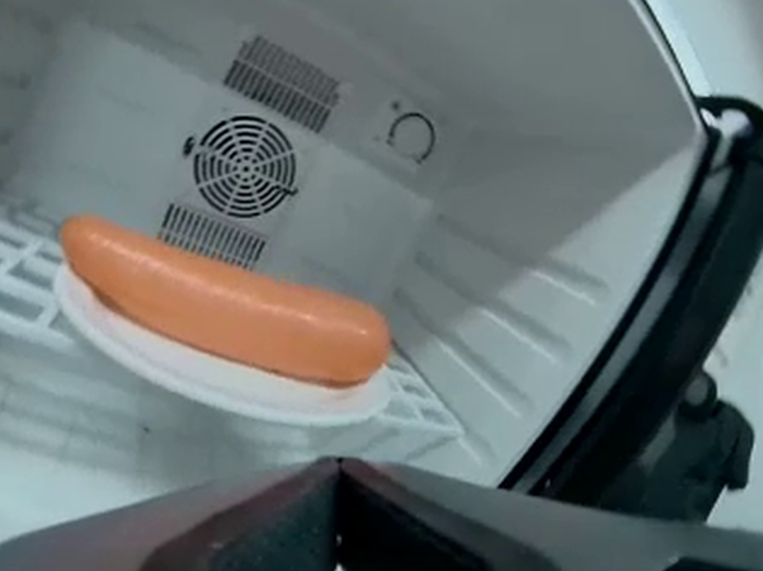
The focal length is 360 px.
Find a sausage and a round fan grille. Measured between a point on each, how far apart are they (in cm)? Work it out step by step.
Sausage: pixel (202, 303), depth ≈ 15.1 cm
Round fan grille: pixel (245, 160), depth ≈ 27.8 cm
Difference across the image ≈ 10.4 cm
Depth difference = 27.8 − 15.1 = 12.7 cm
Distance = √(difference across the image² + depth difference²) = √(10.4² + 12.7²) = 16.4 cm
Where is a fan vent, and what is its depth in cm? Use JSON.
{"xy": [267, 76], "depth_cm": 26.5}
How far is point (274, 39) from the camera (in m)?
0.255
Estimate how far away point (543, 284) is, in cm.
21.7
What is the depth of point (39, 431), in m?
0.236
